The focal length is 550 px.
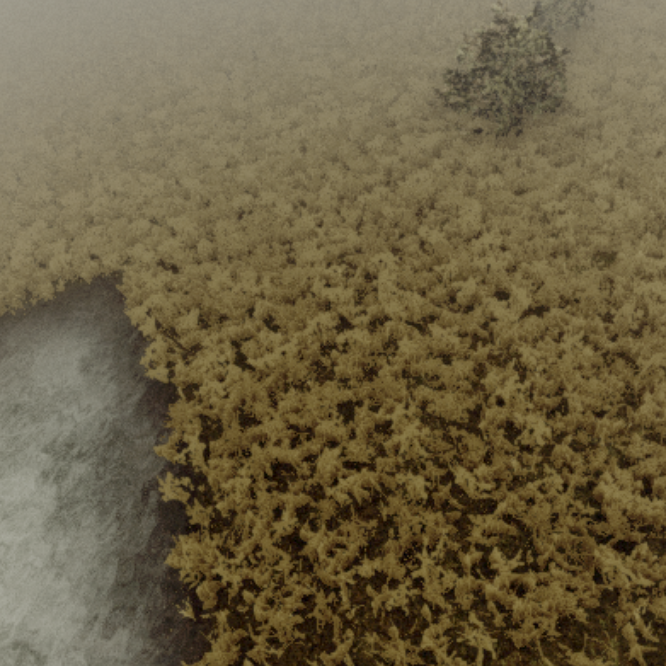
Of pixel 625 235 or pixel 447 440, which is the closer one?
pixel 447 440

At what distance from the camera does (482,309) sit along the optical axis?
995 centimetres

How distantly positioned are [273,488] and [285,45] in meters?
19.9

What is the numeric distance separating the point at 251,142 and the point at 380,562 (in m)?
13.3

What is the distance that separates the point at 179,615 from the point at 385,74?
16.9m

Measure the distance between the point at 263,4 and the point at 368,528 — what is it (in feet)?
92.6

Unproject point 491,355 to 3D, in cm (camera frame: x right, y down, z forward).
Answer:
(277, 34, 982)

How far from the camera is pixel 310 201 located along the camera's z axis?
1374cm

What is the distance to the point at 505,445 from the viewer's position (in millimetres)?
8172

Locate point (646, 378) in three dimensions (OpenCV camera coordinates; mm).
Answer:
(4817, 657, 8721)

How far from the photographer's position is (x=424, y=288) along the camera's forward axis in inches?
436

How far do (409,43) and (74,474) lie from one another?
18934 millimetres

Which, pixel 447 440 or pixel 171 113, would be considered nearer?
pixel 447 440

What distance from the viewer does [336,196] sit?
1376 centimetres

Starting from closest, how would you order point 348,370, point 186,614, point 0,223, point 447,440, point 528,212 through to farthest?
point 186,614 < point 447,440 < point 348,370 < point 528,212 < point 0,223

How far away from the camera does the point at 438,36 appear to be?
1963 centimetres

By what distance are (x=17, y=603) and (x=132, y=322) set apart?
5.24 m

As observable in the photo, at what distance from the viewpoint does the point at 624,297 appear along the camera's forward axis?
10116 mm

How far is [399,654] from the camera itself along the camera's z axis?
6518 mm

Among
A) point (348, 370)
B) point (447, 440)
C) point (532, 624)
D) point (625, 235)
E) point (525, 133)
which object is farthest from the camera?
point (525, 133)

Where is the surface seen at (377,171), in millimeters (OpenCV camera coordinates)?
(1162, -4371, 14251)

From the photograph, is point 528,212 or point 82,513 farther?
point 528,212

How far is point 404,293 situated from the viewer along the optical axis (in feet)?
33.7
